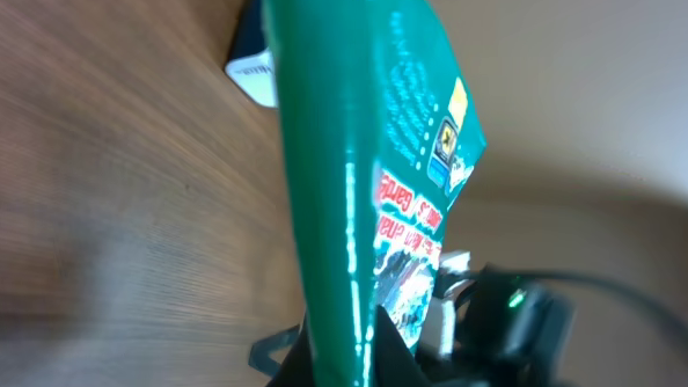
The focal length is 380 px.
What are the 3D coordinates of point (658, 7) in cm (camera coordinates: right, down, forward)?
(32.3, -19.1, 37.6)

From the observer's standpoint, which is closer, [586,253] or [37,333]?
[37,333]

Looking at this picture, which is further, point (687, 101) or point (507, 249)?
point (507, 249)

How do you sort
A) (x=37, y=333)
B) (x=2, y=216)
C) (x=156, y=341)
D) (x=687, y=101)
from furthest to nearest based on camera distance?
(x=687, y=101) > (x=156, y=341) > (x=37, y=333) > (x=2, y=216)

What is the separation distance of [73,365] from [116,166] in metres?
0.133

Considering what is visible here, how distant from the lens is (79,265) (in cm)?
24.3

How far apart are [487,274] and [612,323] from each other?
2.532ft

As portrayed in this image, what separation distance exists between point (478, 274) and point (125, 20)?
1.052 ft

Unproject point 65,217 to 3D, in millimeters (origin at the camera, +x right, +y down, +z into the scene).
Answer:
(-172, 15, 233)

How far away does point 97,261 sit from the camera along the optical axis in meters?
0.255

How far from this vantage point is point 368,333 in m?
0.063

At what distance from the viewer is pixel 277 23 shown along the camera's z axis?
0.208ft

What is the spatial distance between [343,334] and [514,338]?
259 millimetres

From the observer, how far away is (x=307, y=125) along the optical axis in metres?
0.063

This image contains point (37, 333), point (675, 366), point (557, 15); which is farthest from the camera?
point (675, 366)

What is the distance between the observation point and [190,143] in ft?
1.084

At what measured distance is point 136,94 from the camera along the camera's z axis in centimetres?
27.4

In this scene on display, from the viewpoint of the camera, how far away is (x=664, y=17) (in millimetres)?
386

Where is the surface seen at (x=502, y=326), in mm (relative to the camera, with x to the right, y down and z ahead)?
(117, 98, 275)

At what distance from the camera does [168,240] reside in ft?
1.028

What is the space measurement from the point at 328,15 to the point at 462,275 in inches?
9.86

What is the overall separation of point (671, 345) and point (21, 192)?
1.129 m

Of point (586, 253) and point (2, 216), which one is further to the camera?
point (586, 253)
